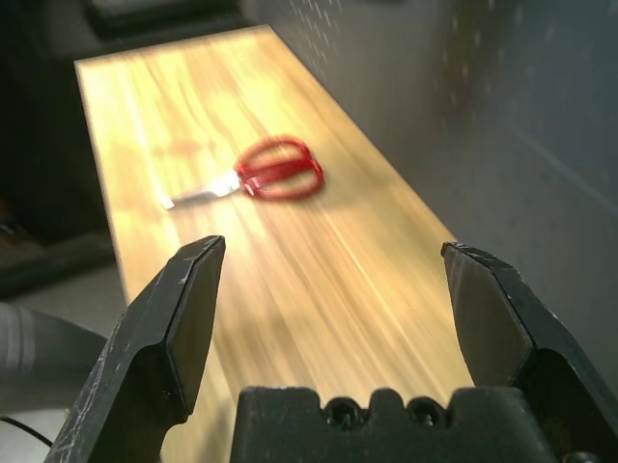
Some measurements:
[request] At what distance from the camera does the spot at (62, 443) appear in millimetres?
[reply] around 61 millimeters
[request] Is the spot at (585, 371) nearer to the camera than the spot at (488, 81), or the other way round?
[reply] the spot at (585, 371)
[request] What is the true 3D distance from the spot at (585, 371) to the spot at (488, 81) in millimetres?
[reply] around 247 millimeters
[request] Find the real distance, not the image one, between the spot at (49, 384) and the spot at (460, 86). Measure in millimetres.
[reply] around 455 millimeters
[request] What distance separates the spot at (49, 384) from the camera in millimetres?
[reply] around 365 millimeters
